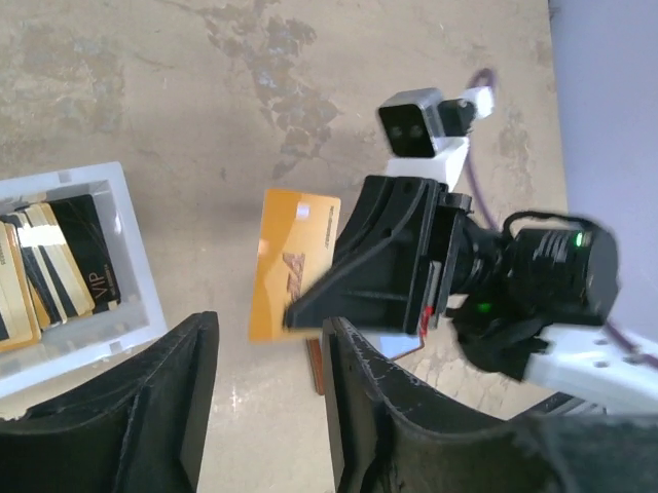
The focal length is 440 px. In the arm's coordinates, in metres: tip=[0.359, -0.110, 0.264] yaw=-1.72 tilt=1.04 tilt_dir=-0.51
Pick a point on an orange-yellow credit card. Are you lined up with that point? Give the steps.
Orange-yellow credit card: pixel (299, 215)
Going straight down, the gripper lands at: (146, 307)
Error right in the picture: about 0.058 m
Error up in the picture: about 0.053 m
Picture right, in the arm's axes = (cos(yaw), sin(yaw)) = (cos(-1.72), sin(-1.72)) = (-0.149, -0.989)
Picture up, in the arm's axes = (-sin(yaw), cos(yaw)) = (0.989, -0.149)
Move = error right * picture right + error up * picture up = 0.058 * (-0.149, -0.989) + 0.053 * (0.989, -0.149) = (0.044, -0.065) m
Goal = tip + move = (0.359, -0.110) + (0.044, -0.065) = (0.403, -0.175) m
Length of the move = sqrt(0.044^2 + (-0.065)^2) = 0.078 m
Lined up (within 0.02 m)? 0.078 >= 0.02, so no
